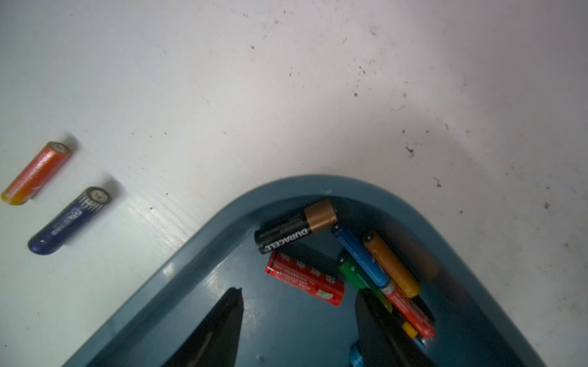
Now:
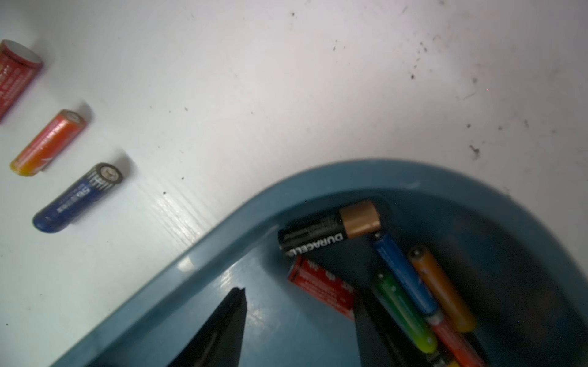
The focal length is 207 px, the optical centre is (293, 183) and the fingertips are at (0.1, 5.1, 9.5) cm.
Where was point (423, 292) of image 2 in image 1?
[377, 269]
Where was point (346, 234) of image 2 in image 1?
[310, 228]
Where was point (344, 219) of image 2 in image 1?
[307, 216]
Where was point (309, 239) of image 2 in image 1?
[280, 235]
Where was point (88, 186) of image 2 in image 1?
[80, 208]
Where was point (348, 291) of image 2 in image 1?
[316, 275]
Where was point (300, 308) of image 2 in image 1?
[279, 296]
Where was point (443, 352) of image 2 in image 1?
[397, 315]
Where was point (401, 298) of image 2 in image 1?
[359, 275]
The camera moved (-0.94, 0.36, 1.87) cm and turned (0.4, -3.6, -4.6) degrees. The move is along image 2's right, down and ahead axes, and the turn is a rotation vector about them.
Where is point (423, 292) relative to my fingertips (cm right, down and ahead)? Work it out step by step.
Same point in image 1: (377, 269)
Lens distortion: small
Corrected for the turn = (377, 269) rotated by (-0.4, 3.6, 4.6) degrees = (385, 280)
Shift in x = 385 - 423 = -38 px
Pixels from centre = 385 - 293 = 92 px
Depth = (focal length * move right - pixels from centre * move ahead) / shift = (207 * (-0.94) - 92 * 1.87) / (-38) = (-194.58 - 172.04) / (-38) = -366.62 / (-38) = 9.6 cm
Right of the camera ≈ 6.1 cm
Down from the camera ≈ 4.8 cm
Offset = (right, down, depth) - fingertips = (6.1, 4.8, 9.6) - (0.1, 5.1, 9.5) = (6.0, -0.3, 0.1) cm
Between the fingers? no
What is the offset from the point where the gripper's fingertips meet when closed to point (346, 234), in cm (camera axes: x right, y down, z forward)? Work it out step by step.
Same point in image 1: (310, 228)
Lens distortion: small
Corrected for the turn = (310, 228) rotated by (-0.4, 3.6, 4.6) degrees = (319, 232)
Shift in x = 319 - 346 = -27 px
Pixels from centre = 319 - 293 = 26 px
Depth = (focal length * move right - pixels from centre * move ahead) / shift = (207 * (-0.94) - 26 * 1.87) / (-27) = (-194.58 - 48.62) / (-27) = -243.2 / (-27) = 9.0 cm
Right of the camera = (x - centre x) * depth / focal length = (346 - 293) * 9.0 / 207 = 2.3 cm
Down from the camera = (y - centre y) * depth / focal length = (234 - 183) * 9.0 / 207 = 2.2 cm
Offset = (right, down, depth) - fingertips = (2.3, 2.2, 9.0) - (0.1, 5.1, 9.5) = (2.2, -2.9, -0.5) cm
Between the fingers? no
